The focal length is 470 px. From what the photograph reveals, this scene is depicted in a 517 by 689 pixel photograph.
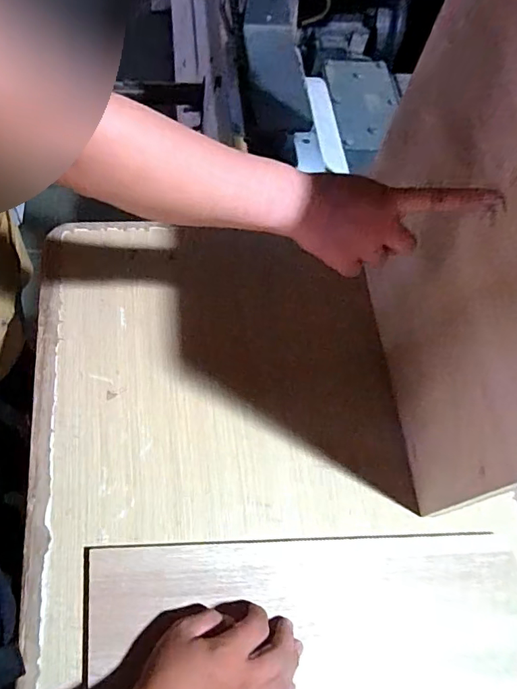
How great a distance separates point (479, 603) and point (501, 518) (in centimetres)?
10.7

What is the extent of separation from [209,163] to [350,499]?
395mm

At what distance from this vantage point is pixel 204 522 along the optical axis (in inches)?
19.85

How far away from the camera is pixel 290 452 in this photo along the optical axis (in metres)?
0.583

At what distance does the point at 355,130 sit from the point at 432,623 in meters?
0.774

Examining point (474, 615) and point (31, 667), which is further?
point (474, 615)

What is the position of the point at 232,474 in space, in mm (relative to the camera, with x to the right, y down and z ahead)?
(-38, 158, 549)

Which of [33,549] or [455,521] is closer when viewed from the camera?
[33,549]

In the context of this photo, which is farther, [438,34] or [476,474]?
[438,34]

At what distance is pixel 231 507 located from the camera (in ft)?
1.732

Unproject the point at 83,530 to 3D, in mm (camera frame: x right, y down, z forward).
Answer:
(-198, 209, 468)

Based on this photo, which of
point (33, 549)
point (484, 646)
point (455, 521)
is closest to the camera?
point (33, 549)

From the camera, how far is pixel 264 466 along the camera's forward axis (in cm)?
56.6

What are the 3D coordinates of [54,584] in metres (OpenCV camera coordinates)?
(-0.218, 0.256, 0.432)

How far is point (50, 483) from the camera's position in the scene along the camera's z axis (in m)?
0.484

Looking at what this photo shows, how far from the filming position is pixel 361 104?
0.963m

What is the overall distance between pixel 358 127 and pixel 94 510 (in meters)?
0.781

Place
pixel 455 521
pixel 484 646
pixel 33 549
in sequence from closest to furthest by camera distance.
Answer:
pixel 33 549, pixel 484 646, pixel 455 521

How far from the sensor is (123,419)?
54.9 cm

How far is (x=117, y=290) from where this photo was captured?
64.2 centimetres

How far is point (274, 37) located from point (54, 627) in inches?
38.60

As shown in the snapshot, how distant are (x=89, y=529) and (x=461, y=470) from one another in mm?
387

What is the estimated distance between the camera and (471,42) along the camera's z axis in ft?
1.719
